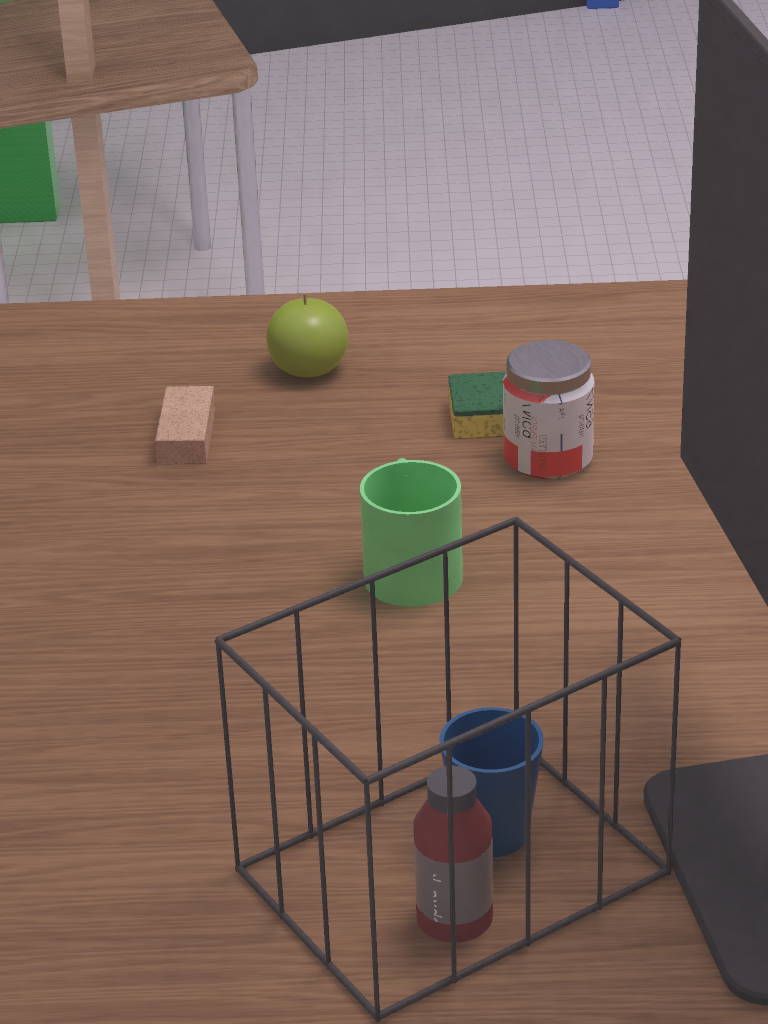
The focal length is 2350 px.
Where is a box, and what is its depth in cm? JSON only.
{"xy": [185, 425], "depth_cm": 195.5}
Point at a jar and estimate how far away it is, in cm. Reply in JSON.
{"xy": [548, 409], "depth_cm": 186.8}
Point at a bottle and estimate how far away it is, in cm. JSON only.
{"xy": [466, 859], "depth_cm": 142.7}
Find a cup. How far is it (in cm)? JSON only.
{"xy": [498, 770], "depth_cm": 147.8}
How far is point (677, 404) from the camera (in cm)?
200.3
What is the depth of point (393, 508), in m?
1.802
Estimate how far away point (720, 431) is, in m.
1.557
